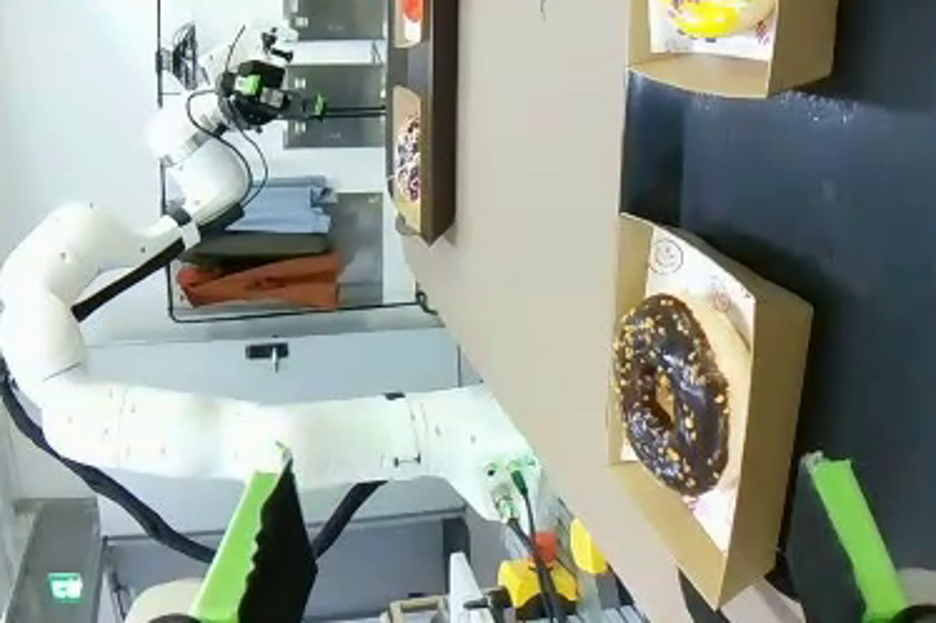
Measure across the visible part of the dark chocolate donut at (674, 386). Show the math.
Physical size ≈ 9.0 cm
Edge pixels: (663, 295), (682, 494)
Apparent size = sqrt((682 - 663)^2 + (494 - 295)^2) = 200 px
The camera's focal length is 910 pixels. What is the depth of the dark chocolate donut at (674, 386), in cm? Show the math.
Distance from the camera = focal length * physical size / apparent size = 910 * 9.0 / 200 = 41.0 cm
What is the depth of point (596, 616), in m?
0.979
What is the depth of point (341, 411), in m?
1.104
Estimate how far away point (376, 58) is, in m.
4.322
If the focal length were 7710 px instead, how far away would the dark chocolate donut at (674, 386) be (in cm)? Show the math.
Distance from the camera = focal length * physical size / apparent size = 7710 * 9.0 / 200 = 346.9 cm
